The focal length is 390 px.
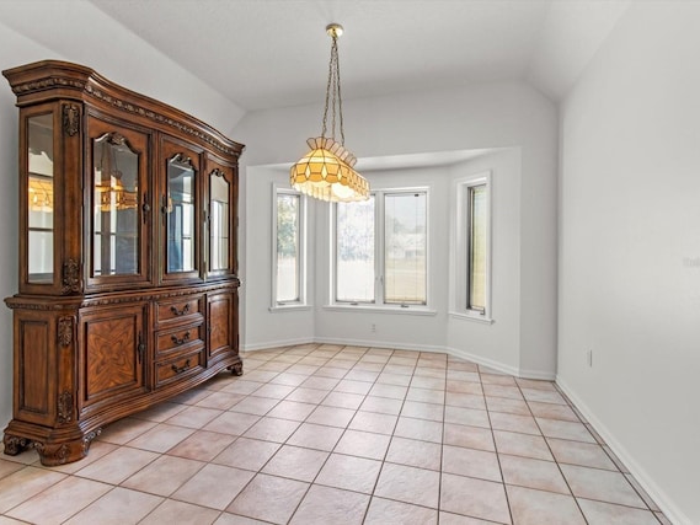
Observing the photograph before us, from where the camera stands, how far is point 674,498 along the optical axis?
186 centimetres

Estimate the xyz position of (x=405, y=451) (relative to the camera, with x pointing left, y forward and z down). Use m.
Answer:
(-0.34, 2.47, 1.18)

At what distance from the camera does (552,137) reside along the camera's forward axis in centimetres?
391

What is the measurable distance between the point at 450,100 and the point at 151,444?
411 centimetres

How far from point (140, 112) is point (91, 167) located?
0.60 meters

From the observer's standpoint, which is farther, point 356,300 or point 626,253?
point 356,300

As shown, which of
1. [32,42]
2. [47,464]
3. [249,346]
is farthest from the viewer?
[249,346]

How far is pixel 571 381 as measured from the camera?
11.3 feet

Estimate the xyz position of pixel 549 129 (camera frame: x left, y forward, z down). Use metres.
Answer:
(-1.94, 3.92, -1.30)

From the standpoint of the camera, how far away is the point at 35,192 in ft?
7.59

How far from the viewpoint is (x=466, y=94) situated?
4.17m

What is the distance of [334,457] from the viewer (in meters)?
2.37

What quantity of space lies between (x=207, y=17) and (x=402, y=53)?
1641mm

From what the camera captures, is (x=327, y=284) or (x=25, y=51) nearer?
(x=25, y=51)

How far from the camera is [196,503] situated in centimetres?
191

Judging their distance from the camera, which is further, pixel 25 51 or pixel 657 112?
pixel 25 51

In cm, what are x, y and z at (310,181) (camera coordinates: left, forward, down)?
(25, 246, -51)

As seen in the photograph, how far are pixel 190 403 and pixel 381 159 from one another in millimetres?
3198

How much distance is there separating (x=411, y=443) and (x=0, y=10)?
373 centimetres

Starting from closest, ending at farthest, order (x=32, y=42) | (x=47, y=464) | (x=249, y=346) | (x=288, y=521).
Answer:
1. (x=288, y=521)
2. (x=47, y=464)
3. (x=32, y=42)
4. (x=249, y=346)

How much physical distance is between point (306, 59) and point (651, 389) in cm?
351

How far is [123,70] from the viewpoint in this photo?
3.21m

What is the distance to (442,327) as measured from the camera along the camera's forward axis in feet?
16.3
